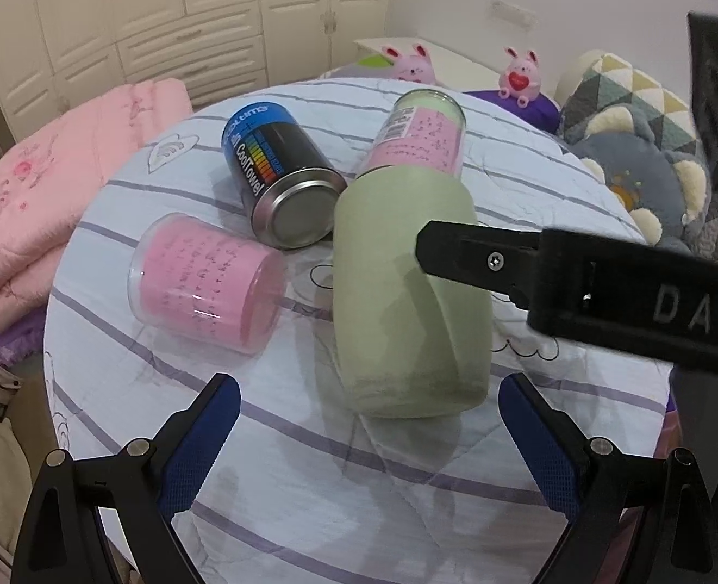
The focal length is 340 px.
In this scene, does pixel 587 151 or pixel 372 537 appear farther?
pixel 587 151

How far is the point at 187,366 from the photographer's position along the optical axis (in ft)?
0.555

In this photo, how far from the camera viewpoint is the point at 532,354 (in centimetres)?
17.7

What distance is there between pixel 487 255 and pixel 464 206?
67 millimetres

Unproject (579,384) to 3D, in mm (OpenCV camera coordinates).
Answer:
(131, 56, 164)

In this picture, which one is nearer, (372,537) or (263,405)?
(372,537)

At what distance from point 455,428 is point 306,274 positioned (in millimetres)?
126

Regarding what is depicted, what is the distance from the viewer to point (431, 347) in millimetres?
120

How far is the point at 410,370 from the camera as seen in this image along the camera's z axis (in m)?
0.121

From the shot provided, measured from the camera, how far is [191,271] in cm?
14.3

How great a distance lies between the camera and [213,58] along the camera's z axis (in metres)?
1.359

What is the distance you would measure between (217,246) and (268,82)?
77.11 inches

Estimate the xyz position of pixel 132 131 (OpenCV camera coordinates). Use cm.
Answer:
(-65.1, -45.2, 71.6)

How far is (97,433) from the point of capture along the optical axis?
5.45 inches

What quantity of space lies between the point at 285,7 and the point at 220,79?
54.5 centimetres

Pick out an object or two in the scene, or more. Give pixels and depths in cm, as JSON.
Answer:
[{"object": "tall pink-and-green canister", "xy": [418, 137], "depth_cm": 19.2}, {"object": "green cup", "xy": [402, 295], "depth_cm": 12.8}, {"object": "striped bedspread", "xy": [320, 496], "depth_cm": 13.3}]

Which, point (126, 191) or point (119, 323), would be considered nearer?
point (119, 323)

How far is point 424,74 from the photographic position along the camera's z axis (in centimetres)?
56.5
